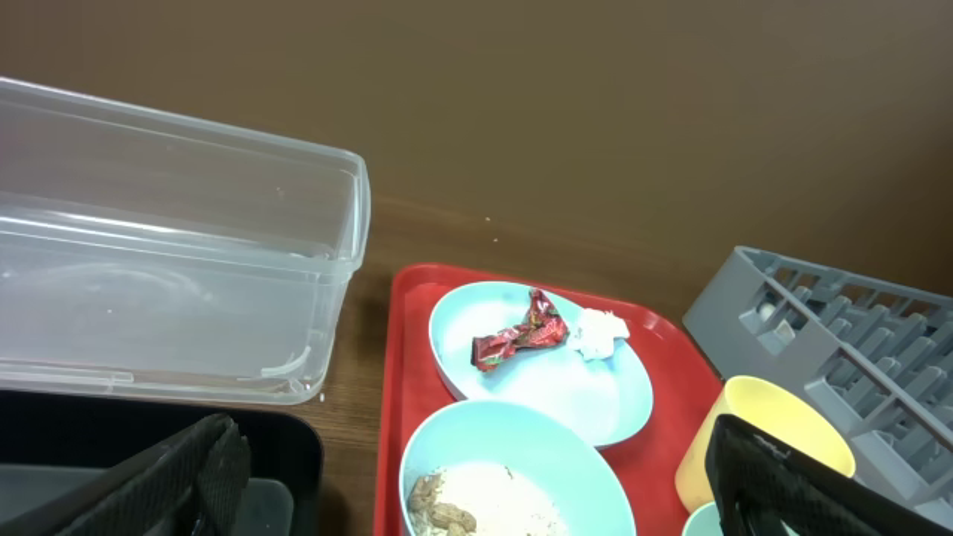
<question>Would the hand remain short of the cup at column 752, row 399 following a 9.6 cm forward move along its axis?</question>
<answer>Yes.</answer>
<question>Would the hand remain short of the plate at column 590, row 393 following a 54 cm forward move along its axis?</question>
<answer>No.</answer>
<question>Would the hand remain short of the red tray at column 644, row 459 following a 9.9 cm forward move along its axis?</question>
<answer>Yes.</answer>
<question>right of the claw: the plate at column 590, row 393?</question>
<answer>Yes.</answer>
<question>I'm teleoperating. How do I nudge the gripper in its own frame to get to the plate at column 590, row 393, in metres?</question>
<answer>Right: 0.090 m; down: 0.185 m; forward: 0.231 m.</answer>
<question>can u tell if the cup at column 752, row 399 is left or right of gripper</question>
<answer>Right.</answer>
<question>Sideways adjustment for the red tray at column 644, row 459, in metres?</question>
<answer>Right: 0.120 m.</answer>
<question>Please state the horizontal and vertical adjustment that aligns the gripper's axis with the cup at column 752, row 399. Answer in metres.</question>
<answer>Right: 0.183 m; down: 0.145 m.</answer>
